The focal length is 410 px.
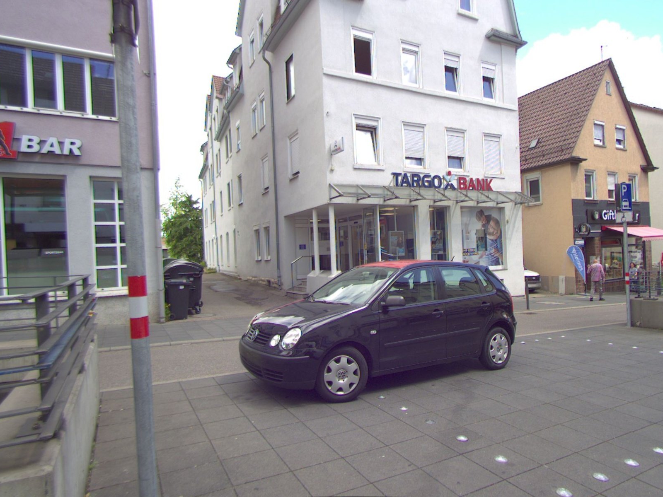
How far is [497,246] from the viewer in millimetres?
17035

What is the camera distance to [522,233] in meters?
21.6

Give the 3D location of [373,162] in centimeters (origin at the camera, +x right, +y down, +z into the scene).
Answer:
(145, -284, 1398)

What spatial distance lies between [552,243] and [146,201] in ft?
60.3

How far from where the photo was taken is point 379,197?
14.1 m

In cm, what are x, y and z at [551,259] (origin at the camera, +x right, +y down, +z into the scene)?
(1117, 52, 2008)

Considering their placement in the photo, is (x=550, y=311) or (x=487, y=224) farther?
(x=487, y=224)

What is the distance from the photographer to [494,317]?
564 centimetres

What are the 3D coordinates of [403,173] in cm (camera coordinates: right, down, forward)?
(246, -245, 1376)

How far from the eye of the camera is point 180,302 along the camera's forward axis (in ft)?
37.8

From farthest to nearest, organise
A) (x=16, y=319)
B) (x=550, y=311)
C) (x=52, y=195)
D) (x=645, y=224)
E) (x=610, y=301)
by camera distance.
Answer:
(x=645, y=224) > (x=610, y=301) > (x=52, y=195) > (x=550, y=311) > (x=16, y=319)

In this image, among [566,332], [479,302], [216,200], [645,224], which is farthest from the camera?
[216,200]

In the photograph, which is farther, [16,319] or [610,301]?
[610,301]

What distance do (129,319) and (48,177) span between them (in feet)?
14.5

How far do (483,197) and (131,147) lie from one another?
463 inches

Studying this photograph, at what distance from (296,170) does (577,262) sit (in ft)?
46.0

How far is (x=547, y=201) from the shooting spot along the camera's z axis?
20146 millimetres

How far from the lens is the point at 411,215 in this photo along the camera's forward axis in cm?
1499

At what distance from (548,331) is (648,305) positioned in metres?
2.84

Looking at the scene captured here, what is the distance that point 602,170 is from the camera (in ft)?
67.1

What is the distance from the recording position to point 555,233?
778 inches

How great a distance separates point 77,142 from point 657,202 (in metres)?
31.4

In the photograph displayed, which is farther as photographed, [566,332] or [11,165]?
[11,165]
